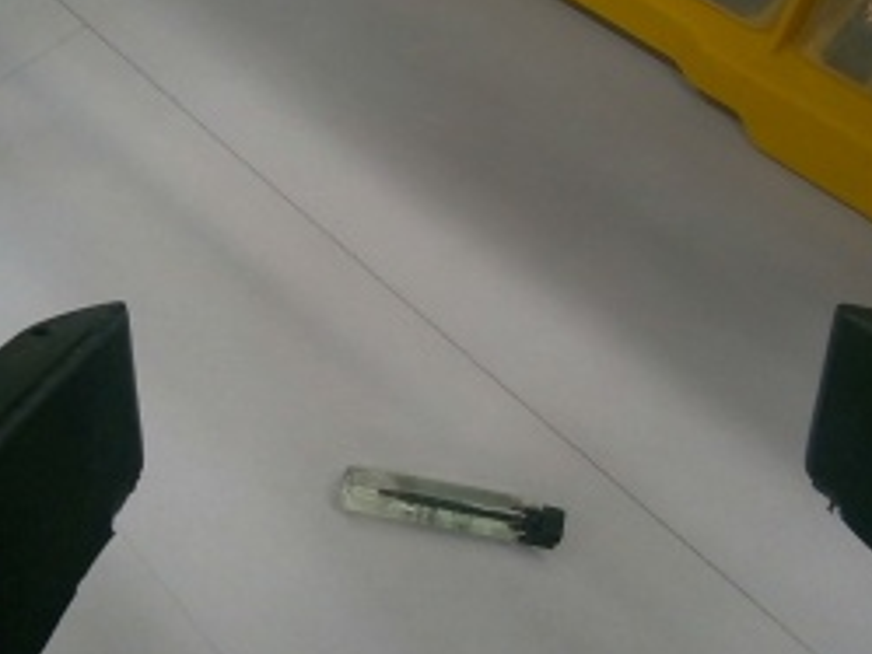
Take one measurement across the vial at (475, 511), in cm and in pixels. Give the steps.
Actual span ≈ 5.2 cm
Edge pixels: (340, 486), (560, 527)
Span in pixels = √((560 - 340)² + (527 - 486)²) = 224 px
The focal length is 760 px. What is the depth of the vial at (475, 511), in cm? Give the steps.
Distance from the camera = focal length × actual span / span in pixels = 760 × 5.2 / 224 = 17.6 cm
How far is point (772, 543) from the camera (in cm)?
17.6
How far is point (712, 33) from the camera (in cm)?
21.5
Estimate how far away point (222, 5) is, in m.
0.266
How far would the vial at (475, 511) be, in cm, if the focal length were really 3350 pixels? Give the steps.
Distance from the camera = focal length × actual span / span in pixels = 3350 × 5.2 / 224 = 77.8 cm
